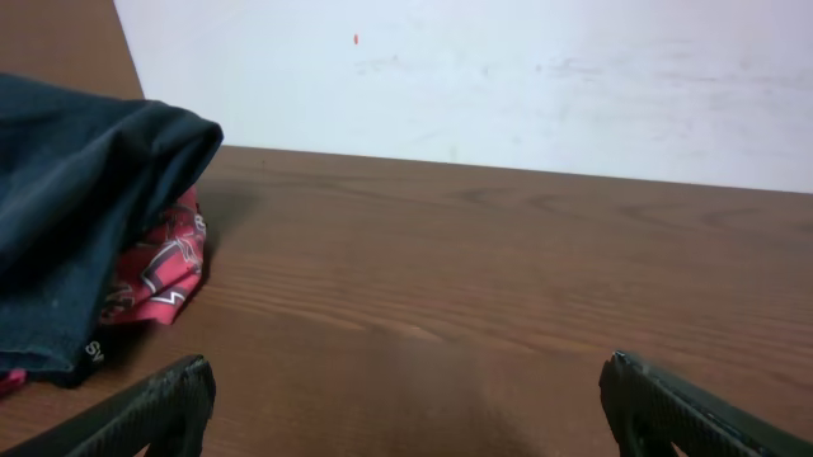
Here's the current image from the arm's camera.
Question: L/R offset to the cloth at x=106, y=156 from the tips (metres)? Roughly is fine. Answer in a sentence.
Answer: Taken left-right from the claw, the cloth at x=106, y=156 is located 0.21 m to the left.

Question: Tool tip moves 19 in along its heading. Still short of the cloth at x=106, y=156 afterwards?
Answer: no

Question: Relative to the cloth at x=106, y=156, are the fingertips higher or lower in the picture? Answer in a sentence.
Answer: In the picture, the fingertips appear lower than the cloth at x=106, y=156.

